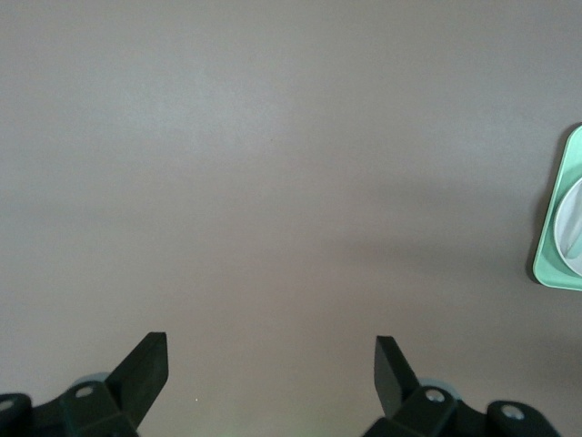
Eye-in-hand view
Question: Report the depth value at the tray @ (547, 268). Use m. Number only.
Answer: 0.575

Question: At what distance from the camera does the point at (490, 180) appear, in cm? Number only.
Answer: 56.1

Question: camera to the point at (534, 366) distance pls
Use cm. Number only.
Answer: 61.9

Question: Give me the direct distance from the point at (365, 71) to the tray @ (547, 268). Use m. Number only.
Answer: 0.437

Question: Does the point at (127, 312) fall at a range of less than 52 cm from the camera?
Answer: No

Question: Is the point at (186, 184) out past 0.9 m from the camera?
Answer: No

